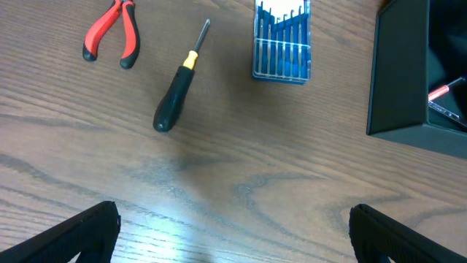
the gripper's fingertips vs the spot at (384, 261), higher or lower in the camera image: higher
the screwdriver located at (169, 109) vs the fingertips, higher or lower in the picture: higher
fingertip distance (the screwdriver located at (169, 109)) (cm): 18
